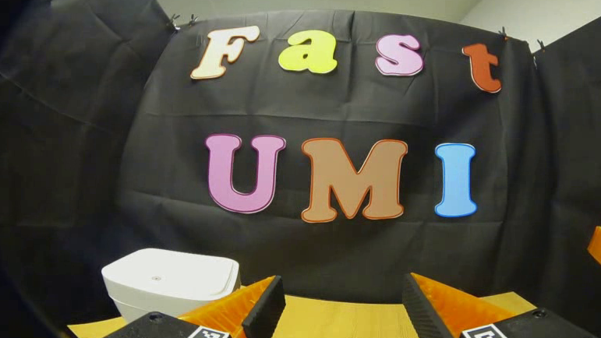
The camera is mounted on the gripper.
Is the spot at pixel (239, 294) less than 200 millimetres from the camera? -> yes
Note to self: check how much farther the spot at pixel (422, 13) is from the camera than the spot at pixel (330, 164). [millimetres] -> 642 millimetres
depth of the spot at pixel (298, 282)
[millimetres] -> 780 millimetres
